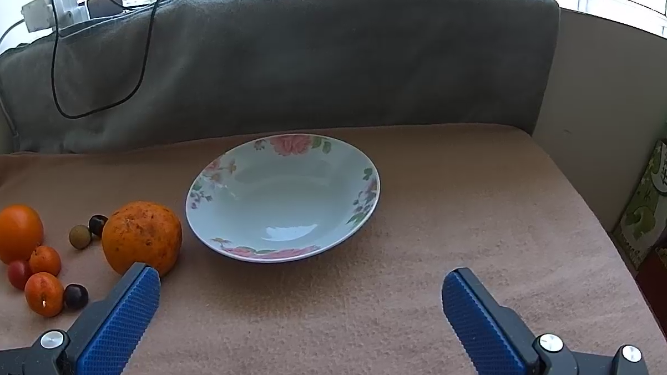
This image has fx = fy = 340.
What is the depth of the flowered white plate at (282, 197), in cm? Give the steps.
Actual span ≈ 17.8 cm
Opposite edges: (187, 218), (378, 177)
Span in pixels = √((378 - 187)² + (218 - 177)²) = 195 px
Depth = focal length · actual span / span in pixels = 340 · 17.8 / 195 = 31.0 cm
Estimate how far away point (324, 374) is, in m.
0.19
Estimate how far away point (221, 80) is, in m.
0.37
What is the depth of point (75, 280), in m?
0.27
